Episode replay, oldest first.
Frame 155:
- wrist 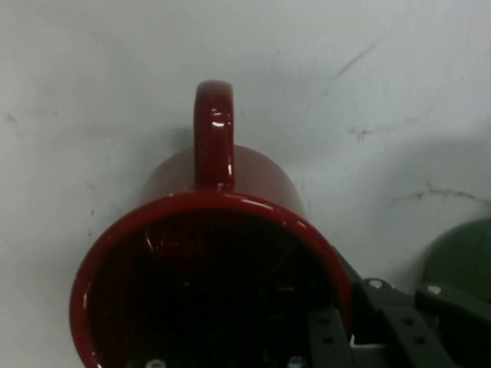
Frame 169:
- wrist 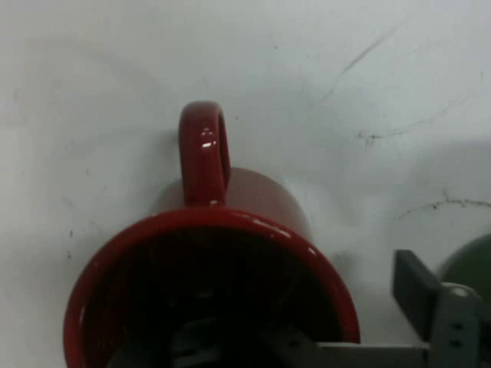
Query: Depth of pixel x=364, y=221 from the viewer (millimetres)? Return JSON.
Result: {"answer_mm": 243}
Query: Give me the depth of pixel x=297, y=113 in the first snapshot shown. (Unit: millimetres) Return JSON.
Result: {"answer_mm": 254}
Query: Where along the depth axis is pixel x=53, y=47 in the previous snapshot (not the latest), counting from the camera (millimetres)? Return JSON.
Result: {"answer_mm": 246}
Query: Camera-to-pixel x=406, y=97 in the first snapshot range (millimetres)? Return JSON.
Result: {"answer_mm": 249}
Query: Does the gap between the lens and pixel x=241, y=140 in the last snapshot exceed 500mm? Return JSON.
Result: {"answer": false}
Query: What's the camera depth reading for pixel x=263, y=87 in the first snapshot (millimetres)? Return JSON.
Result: {"answer_mm": 251}
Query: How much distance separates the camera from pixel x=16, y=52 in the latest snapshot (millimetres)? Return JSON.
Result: {"answer_mm": 219}
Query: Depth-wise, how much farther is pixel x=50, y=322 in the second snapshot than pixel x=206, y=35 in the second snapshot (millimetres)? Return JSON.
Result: {"answer_mm": 45}
